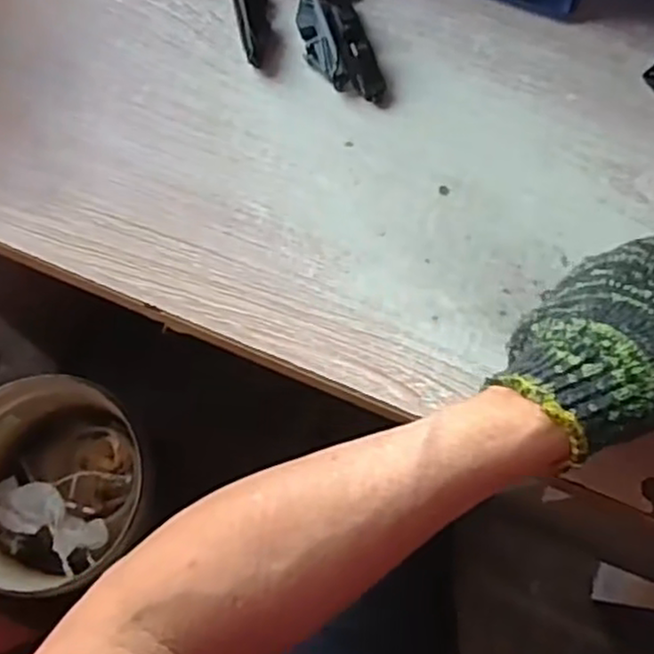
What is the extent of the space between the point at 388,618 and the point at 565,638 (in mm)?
655

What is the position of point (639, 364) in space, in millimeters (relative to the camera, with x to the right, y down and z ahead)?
(135, 16, 317)

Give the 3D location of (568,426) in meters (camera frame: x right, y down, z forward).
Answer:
(0.103, 0.042, 0.315)

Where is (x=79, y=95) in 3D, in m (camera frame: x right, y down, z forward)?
(-0.161, -0.151, 0.440)

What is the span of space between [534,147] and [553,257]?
7.6cm

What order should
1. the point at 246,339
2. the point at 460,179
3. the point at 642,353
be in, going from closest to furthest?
1. the point at 642,353
2. the point at 246,339
3. the point at 460,179

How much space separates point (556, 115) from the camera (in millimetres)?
459

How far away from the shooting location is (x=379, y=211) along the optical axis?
0.43 metres

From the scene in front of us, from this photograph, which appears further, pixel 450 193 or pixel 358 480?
pixel 450 193

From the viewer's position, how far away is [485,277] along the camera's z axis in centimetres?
42.3

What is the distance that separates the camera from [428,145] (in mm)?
443

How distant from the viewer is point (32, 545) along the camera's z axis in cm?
94.6

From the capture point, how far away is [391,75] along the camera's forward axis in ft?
1.49

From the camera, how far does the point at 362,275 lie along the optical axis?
41.8 cm

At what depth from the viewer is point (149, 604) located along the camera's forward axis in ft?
1.01

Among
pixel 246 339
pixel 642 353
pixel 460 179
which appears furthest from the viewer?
pixel 460 179

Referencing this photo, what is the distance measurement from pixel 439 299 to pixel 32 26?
1.072 feet

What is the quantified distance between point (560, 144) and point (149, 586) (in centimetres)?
35.3

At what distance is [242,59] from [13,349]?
85.8 cm

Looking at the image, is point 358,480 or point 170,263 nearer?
point 358,480

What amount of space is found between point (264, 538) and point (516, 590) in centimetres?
86.8

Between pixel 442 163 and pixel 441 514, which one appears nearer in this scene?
pixel 441 514

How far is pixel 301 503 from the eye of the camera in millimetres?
324
